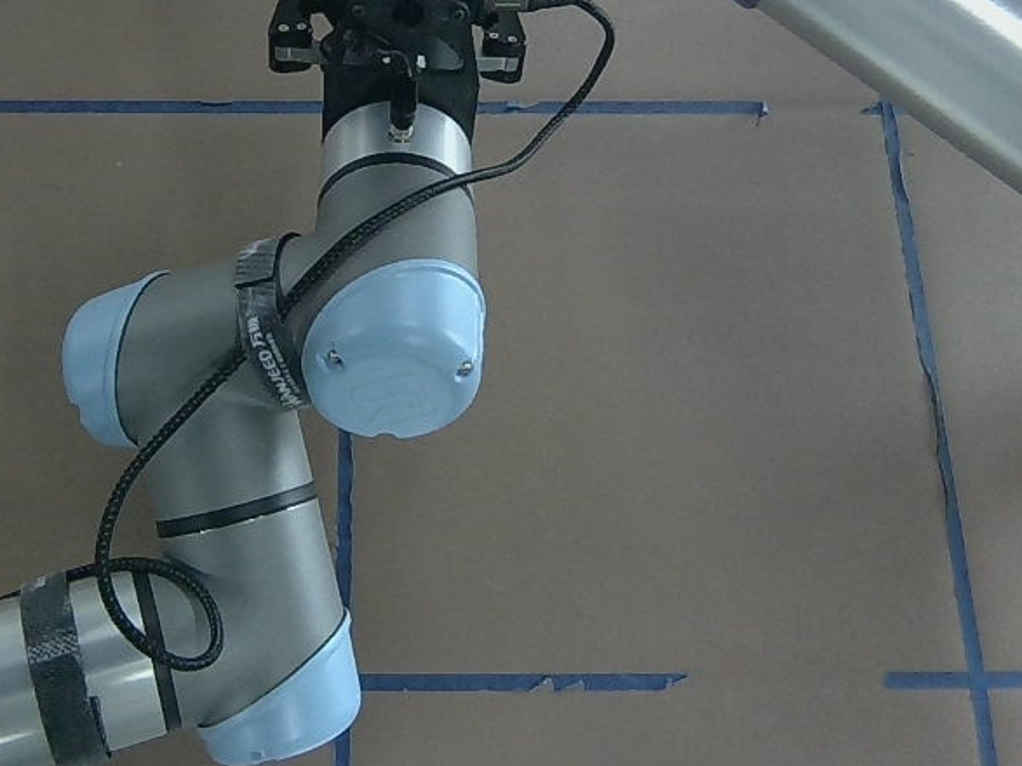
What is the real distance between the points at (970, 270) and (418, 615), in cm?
45.6
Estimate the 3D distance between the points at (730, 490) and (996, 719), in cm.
20.8
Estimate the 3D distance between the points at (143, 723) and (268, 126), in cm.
47.4
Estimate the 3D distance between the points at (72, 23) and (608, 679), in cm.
60.3
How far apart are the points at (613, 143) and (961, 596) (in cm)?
37.8
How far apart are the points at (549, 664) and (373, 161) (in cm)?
38.0
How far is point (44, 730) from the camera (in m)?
0.503
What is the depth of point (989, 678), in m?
0.762
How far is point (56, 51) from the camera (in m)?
0.912
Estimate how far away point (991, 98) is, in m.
0.430
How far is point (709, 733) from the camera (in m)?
0.749
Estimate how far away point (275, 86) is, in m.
0.902
